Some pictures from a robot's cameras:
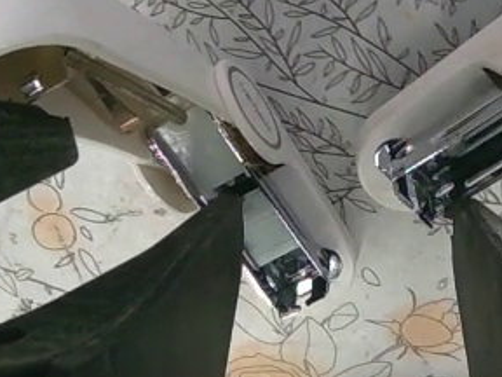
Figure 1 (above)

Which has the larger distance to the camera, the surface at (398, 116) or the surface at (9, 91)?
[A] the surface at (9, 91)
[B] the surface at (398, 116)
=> B
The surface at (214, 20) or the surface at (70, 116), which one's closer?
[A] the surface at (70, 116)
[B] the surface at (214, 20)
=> A
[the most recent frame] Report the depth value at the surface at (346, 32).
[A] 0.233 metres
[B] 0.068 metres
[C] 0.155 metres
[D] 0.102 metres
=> C
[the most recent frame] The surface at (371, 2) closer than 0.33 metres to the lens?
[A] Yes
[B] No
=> A
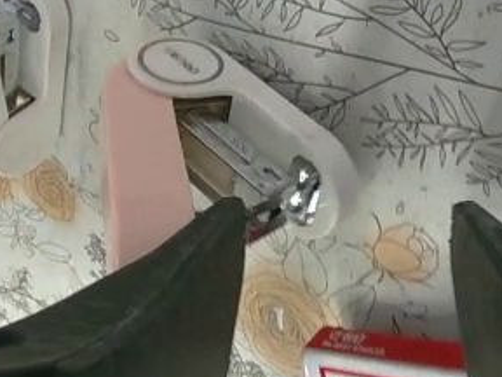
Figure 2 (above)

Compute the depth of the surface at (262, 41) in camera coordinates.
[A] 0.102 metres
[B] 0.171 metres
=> B
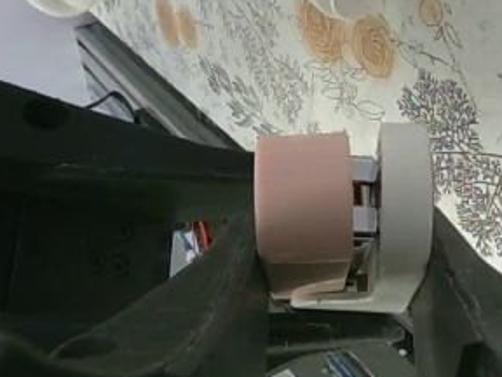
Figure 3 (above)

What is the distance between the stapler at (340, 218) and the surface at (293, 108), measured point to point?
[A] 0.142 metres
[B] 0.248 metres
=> B
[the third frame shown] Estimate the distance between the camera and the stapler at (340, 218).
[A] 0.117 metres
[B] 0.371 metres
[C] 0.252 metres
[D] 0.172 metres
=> A
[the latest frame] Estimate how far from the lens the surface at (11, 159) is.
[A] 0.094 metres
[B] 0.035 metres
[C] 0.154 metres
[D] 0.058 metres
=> C
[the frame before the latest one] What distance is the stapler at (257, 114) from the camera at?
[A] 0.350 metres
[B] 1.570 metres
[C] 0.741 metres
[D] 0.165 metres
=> D
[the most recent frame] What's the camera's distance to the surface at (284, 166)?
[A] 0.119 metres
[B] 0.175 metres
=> A
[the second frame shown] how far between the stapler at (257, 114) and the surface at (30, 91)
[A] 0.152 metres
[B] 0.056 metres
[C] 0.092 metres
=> C
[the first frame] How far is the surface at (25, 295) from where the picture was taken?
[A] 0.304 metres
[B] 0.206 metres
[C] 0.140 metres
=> B
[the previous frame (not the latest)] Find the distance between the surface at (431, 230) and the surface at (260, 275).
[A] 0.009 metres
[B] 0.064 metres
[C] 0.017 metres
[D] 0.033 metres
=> B
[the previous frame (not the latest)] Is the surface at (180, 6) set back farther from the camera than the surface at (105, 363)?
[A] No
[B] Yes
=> B
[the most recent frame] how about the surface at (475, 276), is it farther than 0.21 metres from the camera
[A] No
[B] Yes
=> A
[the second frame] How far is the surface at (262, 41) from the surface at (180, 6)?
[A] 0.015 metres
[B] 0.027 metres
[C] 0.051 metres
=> B
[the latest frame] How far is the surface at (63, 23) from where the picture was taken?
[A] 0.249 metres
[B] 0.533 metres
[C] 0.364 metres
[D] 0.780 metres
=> D
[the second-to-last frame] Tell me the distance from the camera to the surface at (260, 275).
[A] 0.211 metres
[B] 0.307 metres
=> A
